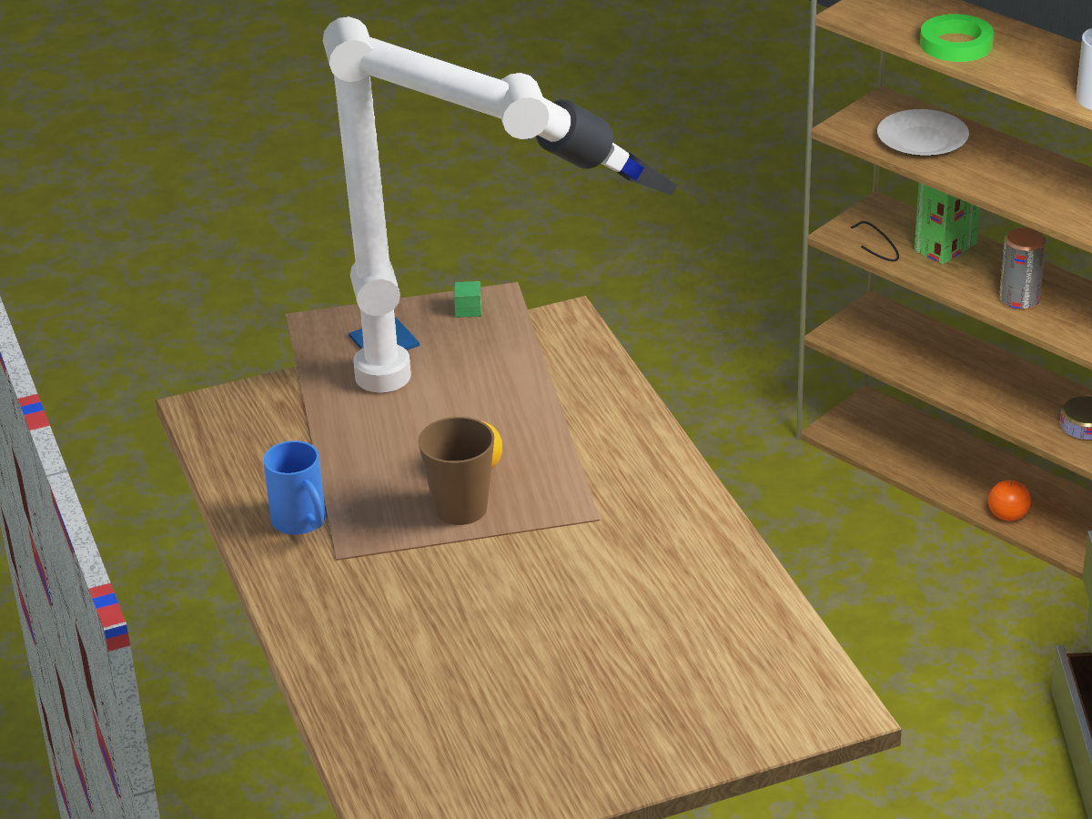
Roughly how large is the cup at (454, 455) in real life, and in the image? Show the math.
Actual size ~ 12.6 cm
Endpoints: (447, 523), (458, 417)
Size in the image = sqrt((458 - 447)**2 + (523 - 417)**2) = 107 px
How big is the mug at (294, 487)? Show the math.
Actual size ~ 10.9 cm
Endpoints: (289, 442), (300, 533)
Size in the image = sqrt((300 - 289)**2 + (533 - 442)**2) = 92 px
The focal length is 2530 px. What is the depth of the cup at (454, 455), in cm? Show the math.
Depth = focal length * actual size / size in the image = 2530 * 12.6 / 107 = 297.9 cm
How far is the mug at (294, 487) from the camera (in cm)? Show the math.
Depth = focal length * actual size / size in the image = 2530 * 10.9 / 92 = 299.8 cm
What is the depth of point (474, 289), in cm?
332.6
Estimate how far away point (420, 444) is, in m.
2.94
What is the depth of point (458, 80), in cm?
290.3
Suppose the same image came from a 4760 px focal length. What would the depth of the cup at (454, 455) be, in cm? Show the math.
Depth = focal length * actual size / size in the image = 4760 * 12.6 / 107 = 560.5 cm
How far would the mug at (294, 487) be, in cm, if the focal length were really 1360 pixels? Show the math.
Depth = focal length * actual size / size in the image = 1360 * 10.9 / 92 = 161.1 cm
